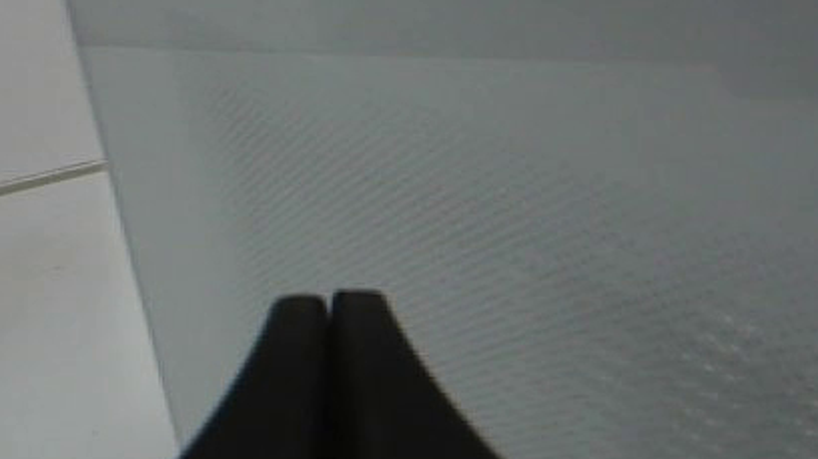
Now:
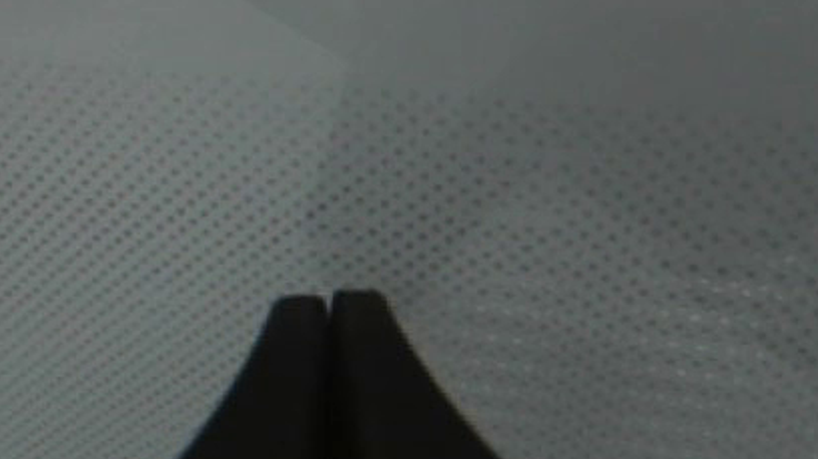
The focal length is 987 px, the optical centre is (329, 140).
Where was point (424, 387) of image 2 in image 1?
on the gripper
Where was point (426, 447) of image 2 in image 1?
on the gripper
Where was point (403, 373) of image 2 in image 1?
on the gripper
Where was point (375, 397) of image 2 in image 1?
on the gripper
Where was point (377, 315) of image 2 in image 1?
on the gripper
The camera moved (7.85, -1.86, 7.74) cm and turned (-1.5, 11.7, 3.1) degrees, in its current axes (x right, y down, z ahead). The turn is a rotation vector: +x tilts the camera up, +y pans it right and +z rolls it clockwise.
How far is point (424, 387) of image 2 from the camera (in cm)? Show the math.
Same point in image 1: it moves with the camera, so can't triangulate
Estimated depth ≈ 9.4 cm
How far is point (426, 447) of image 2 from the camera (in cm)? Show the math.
Same point in image 1: it moves with the camera, so can't triangulate
Estimated depth ≈ 8.3 cm
